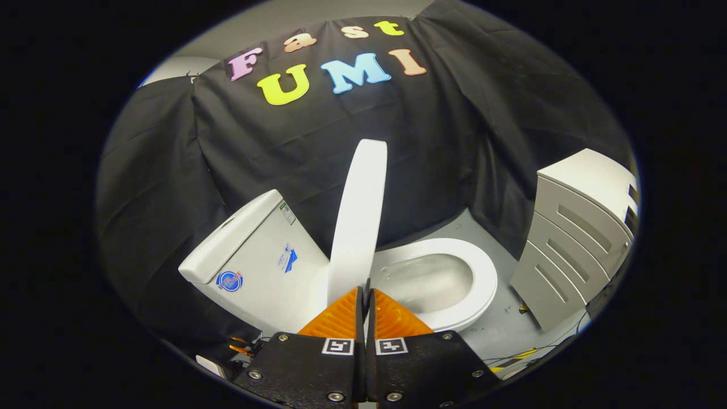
Along the viewing direction, how far away is the open seat at pixel (454, 284)? Give it in centimetres. Just the number.
47.0
What's the depth of the tank at pixel (255, 250) in this frame? Give it in centimetres. Just the number.
32.9
Determine whether pixel (385, 113) is positioned at a distance of less than 67 centimetres from the camera. Reply YES or NO.
NO
Distance of pixel (329, 172) from camera < 46 centimetres? Reply YES or NO.
NO
Which is at a greater distance from the camera, pixel (482, 101) or pixel (430, 182)?
pixel (430, 182)
Depth of pixel (381, 97) from the viewer? Give it in centimetres. Just the number.
95.5
Let me know how far beyond pixel (284, 303) pixel (410, 225) sits along the viewing direction. Give it in centimetres. Just the number.
97.2
Please determine how far apart the open seat at pixel (454, 284) and the tank at pixel (255, 250) are. Give it in centimetres. Just the number.
53.0
